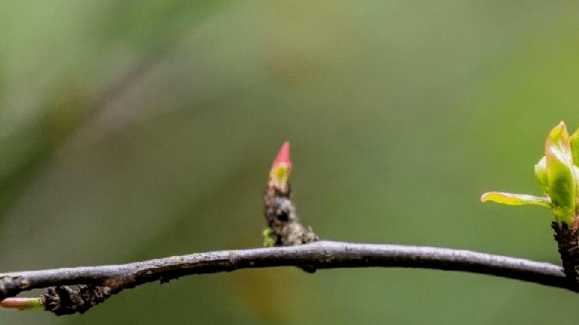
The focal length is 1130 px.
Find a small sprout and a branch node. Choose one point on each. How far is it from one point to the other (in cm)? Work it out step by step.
Small sprout: at (569, 167), depth ~ 18.6 cm
Branch node: at (73, 299), depth ~ 17.3 cm
Gap in the image plane ~ 8.1 cm
Depth gap = 18.6 - 17.3 = 1.3 cm
Straight-line distance = sqrt(gap in the image plane**2 + depth gap**2) = sqrt(8.1**2 + 1.3**2) = 8.2 cm
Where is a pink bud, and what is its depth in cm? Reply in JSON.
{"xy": [281, 168], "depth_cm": 20.9}
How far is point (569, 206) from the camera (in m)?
0.19
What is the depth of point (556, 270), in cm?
18.4
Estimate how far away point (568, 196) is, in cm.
18.8
